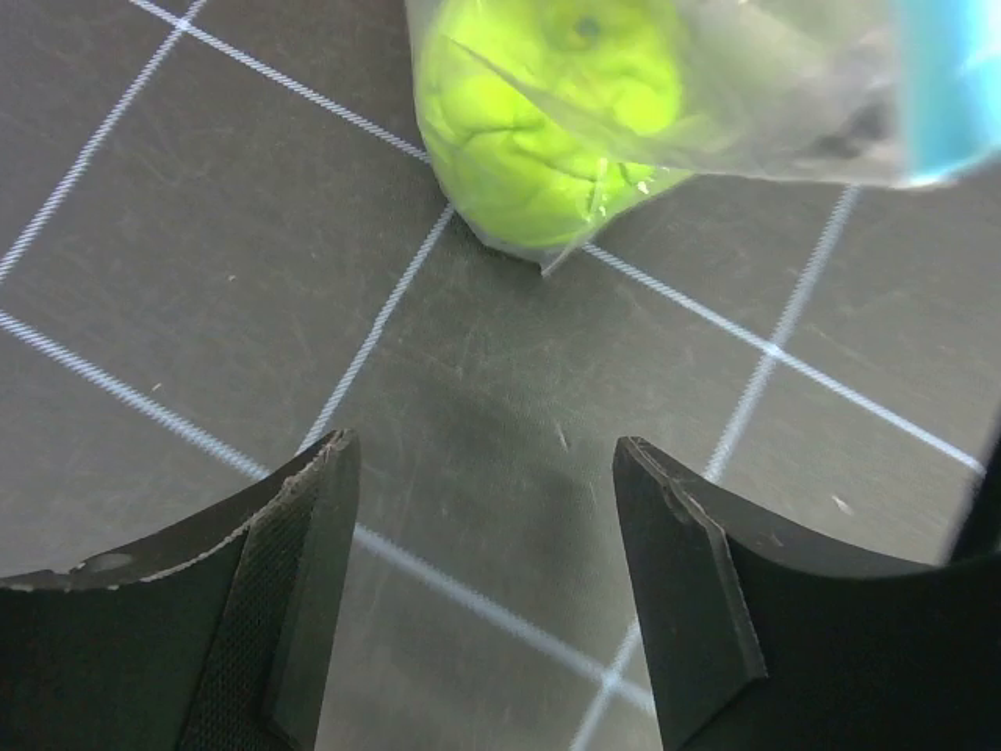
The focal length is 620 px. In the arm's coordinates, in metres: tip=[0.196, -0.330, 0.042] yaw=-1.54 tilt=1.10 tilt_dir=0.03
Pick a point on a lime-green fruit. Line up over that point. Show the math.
Lime-green fruit: at (534, 183)
Going straight down, the gripper lands at: (488, 464)
Offset right in the picture: about 0.011 m
Offset up in the picture: about 0.058 m
Picture right, in the arm's axes = (cos(yaw), sin(yaw)) = (cos(-1.54), sin(-1.54)) = (0.031, -1.000)
Picture up, in the arm's axes = (-sin(yaw), cos(yaw)) = (1.000, 0.031)
Move = offset right * picture right + offset up * picture up = 0.011 * (0.031, -1.000) + 0.058 * (1.000, 0.031) = (0.058, -0.009) m
Target = tip + move = (0.196, -0.330) + (0.058, -0.009) = (0.254, -0.339) m
Distance to move = sqrt(0.058^2 + (-0.009)^2) = 0.059 m
Lined up before the move (within 0.02 m)? 0.059 >= 0.02, so no
